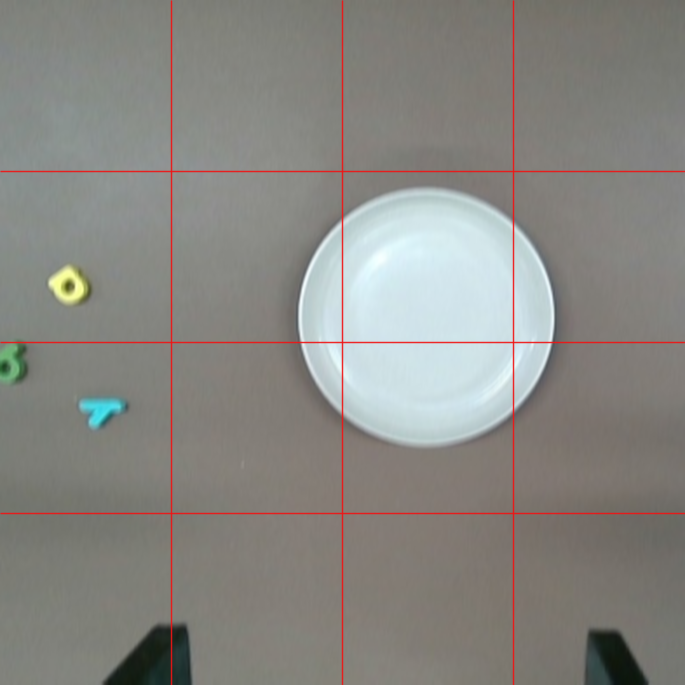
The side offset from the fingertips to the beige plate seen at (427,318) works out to 6 millimeters right.
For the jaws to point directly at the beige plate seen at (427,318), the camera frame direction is up.
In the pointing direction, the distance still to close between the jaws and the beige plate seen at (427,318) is 391 millimeters.
